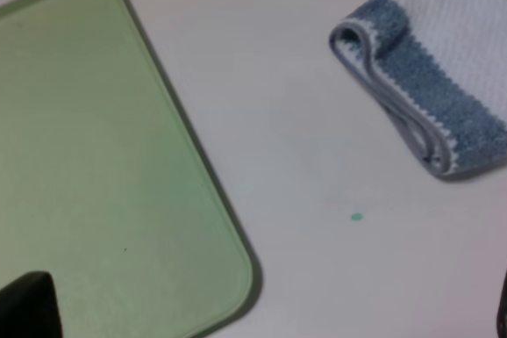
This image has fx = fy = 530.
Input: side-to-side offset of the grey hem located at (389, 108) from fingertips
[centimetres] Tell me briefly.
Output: Should be 10.3cm right.
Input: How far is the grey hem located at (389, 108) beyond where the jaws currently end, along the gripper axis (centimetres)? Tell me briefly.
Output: The grey hem located at (389, 108): 31.1cm.
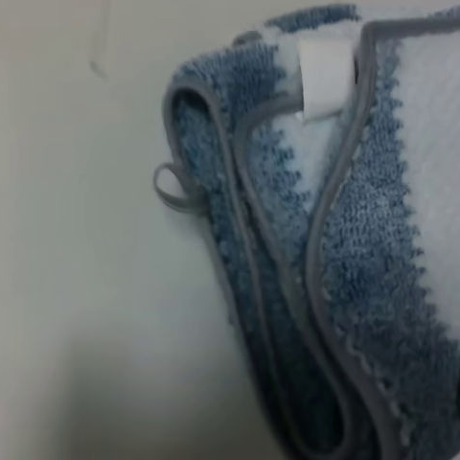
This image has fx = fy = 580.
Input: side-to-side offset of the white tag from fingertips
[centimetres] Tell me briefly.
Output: Should be 4.7cm right.
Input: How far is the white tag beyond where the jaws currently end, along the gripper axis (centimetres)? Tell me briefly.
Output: The white tag: 13.6cm.
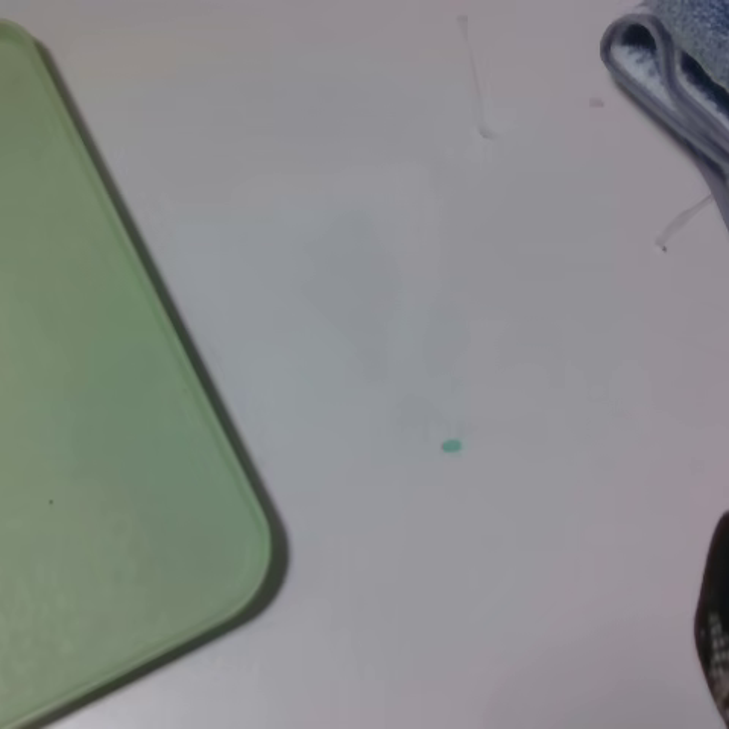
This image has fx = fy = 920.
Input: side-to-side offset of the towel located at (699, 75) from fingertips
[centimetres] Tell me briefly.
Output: Should be 19.3cm right.
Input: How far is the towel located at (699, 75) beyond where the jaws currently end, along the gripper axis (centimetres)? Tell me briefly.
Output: The towel located at (699, 75): 34.9cm.
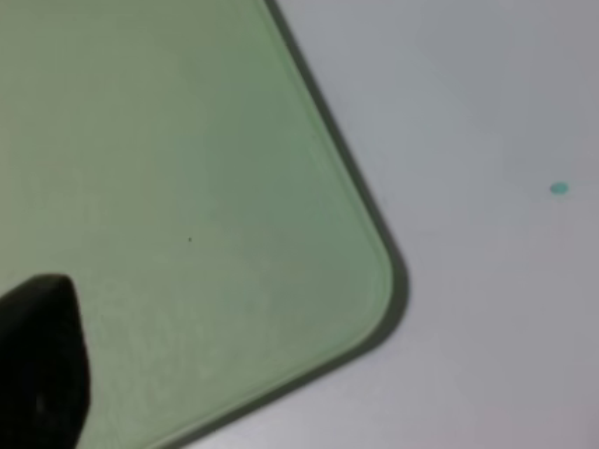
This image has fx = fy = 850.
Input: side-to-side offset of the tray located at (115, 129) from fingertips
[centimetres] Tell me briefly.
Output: Should be 15.5cm left.
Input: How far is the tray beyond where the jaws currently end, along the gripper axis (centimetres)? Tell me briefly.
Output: The tray: 31.7cm.
